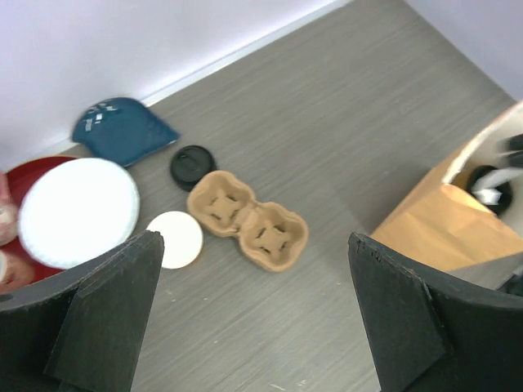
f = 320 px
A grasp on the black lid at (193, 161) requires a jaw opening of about 0.085 m.
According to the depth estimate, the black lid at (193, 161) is 0.610 m from the camera.
